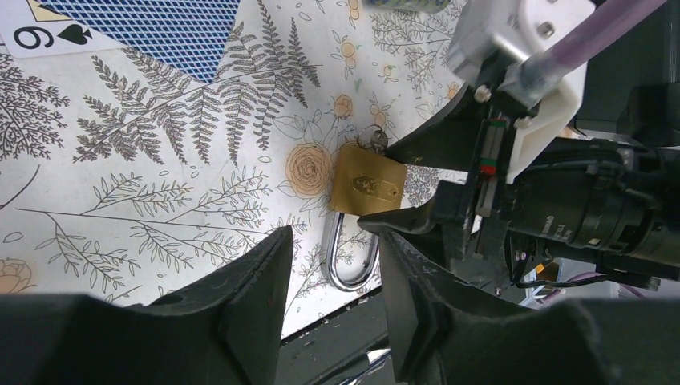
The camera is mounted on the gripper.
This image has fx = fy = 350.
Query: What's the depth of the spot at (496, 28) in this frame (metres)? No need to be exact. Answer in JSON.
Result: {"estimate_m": 0.12}
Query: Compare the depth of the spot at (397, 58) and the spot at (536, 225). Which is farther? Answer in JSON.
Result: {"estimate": "spot at (397, 58)"}
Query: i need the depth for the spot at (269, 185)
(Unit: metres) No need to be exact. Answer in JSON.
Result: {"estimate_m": 0.23}
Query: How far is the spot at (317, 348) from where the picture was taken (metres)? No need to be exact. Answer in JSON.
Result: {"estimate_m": 0.27}
